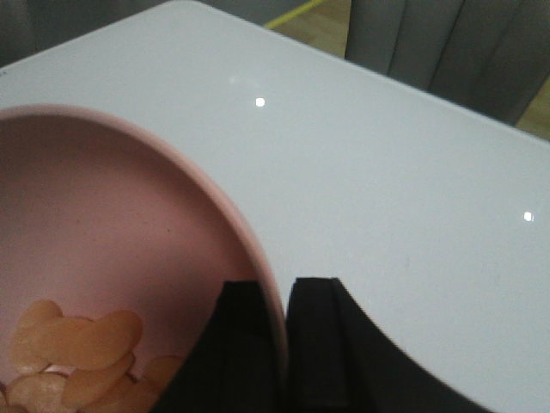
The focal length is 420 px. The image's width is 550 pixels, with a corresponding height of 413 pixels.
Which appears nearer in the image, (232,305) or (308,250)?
(232,305)

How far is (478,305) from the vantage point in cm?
39.3

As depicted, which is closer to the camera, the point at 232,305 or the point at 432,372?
the point at 232,305

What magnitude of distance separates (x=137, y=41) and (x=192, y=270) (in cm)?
66.0

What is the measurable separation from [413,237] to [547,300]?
0.131 metres

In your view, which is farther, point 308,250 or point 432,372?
point 308,250

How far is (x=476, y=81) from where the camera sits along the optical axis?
1018 millimetres

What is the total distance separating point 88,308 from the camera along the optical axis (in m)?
0.156

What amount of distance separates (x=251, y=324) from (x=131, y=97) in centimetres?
56.2

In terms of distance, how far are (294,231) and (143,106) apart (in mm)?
294

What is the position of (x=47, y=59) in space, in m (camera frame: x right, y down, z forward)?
(-0.344, -0.208, 0.652)

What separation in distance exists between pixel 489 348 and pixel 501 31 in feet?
2.715

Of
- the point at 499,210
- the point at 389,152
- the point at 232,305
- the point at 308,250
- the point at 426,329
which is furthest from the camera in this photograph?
the point at 389,152

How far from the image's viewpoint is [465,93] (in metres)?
1.052

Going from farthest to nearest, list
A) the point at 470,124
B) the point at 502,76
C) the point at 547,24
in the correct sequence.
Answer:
the point at 502,76 > the point at 547,24 > the point at 470,124

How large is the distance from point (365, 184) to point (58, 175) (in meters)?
0.404

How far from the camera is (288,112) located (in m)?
0.593

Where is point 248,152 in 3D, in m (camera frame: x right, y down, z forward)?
(-0.030, -0.054, 0.528)

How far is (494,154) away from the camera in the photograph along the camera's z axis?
549mm

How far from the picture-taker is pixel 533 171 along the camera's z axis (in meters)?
0.529

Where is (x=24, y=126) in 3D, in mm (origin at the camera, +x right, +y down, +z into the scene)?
(-66, -19, 114)

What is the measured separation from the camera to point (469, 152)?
550mm

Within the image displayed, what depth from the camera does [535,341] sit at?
0.370 meters
